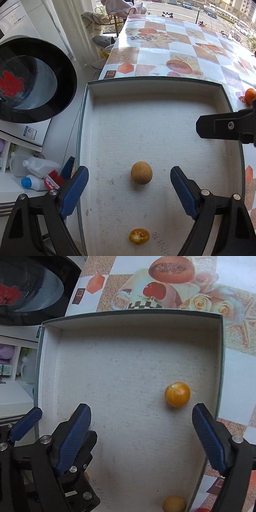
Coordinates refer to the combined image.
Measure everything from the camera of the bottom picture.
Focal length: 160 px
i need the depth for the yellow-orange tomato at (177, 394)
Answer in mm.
roughly 134 mm
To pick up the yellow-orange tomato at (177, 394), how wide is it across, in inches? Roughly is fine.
roughly 1 in
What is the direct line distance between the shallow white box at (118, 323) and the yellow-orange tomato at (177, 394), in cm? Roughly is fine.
roughly 9 cm
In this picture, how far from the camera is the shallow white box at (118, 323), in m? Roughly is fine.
roughly 0.16 m
